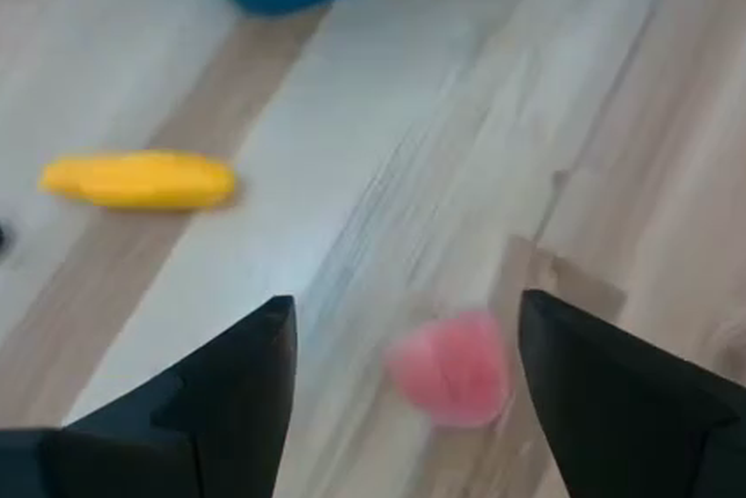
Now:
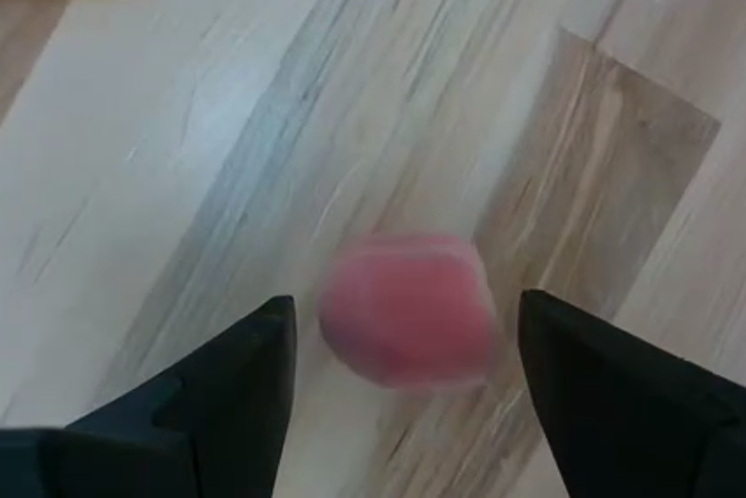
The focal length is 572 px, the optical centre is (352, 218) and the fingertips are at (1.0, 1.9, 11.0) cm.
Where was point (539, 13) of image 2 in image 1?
[495, 223]
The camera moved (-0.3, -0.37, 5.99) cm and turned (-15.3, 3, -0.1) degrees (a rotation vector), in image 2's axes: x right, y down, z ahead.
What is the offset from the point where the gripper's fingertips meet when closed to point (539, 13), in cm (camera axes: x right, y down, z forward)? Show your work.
In image 1: (495, 223)
Lens distortion: small
With the camera's turn undone = (495, 223) rotated by (15.3, -3, 0.1) degrees = (468, 68)
Shift in x = 468 - 539 = -71 px
Pixels from centre = 468 - 352 = 116 px
Depth = (focal length · move right - pixels from centre · move ahead) / shift = (572 · (-0.3) - 116 · 5.99) / (-71) = (-171.6 - 694.84) / (-71) = -866.44 / (-71) = 12.2 cm
Right of the camera = (x - centre x) · depth / focal length = (539 - 352) · 12.2 / 572 = 4.0 cm
Down from the camera = (y - centre y) · depth / focal length = (13 - 218) · 12.2 / 572 = -4.4 cm
Offset = (right, down, depth) - fingertips = (4.0, -4.4, 12.2) - (1.0, 1.9, 11.0) = (3.0, -6.3, 1.2) cm
Between the fingers? no
